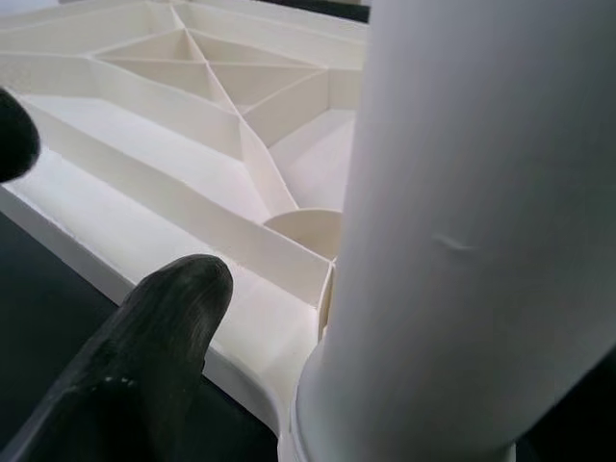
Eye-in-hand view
How far does the camera sit from the spot at (516, 438)? (in cm) Reply in plain English.
The spot at (516, 438) has a depth from the camera of 6.5 centimetres.

Let me know the depth of the spot at (194, 294). (in cm) Reply in plain English.
By my estimate, the spot at (194, 294) is 7.5 centimetres from the camera.

How far away does the spot at (139, 335) sit from the point where this was shot? (in cm) Reply in plain English.
From the lens, the spot at (139, 335) is about 6.2 centimetres away.

closer to camera: the spot at (590, 125) or the spot at (141, 309)? Reply in plain English.
Out of the spot at (590, 125) and the spot at (141, 309), closest to the camera is the spot at (590, 125).

